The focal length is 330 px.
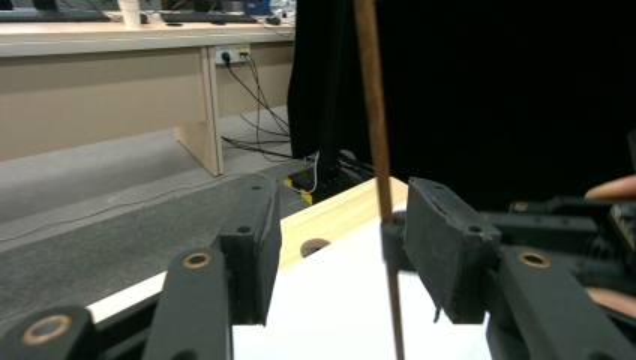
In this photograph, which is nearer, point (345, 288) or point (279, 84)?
point (345, 288)

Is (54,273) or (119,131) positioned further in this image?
(119,131)

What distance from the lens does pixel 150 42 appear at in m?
1.242

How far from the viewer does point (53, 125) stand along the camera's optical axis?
1195mm

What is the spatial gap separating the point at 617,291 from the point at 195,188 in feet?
5.688

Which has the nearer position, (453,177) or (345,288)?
(345,288)

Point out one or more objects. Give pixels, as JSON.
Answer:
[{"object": "stick", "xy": [375, 119]}]

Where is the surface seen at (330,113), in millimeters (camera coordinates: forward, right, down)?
(1515, 63, -314)

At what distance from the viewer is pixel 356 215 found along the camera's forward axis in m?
0.525

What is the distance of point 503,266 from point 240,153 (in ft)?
6.657

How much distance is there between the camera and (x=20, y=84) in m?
1.081

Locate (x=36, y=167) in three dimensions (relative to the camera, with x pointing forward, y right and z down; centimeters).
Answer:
(173.5, -150.9, -7.2)

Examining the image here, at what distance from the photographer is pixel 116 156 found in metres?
1.897

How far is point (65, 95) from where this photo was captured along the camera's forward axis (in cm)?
117.2

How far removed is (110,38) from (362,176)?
49.58 inches

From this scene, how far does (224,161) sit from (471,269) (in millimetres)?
1956

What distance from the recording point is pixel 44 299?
1079 millimetres

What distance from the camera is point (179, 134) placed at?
2064mm
